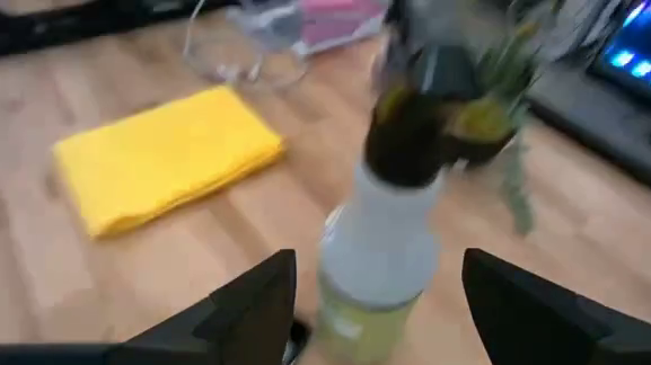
end effector approach offset of the microfiber cloth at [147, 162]: 27 cm
TCP lateral offset to the microfiber cloth: 22 cm left
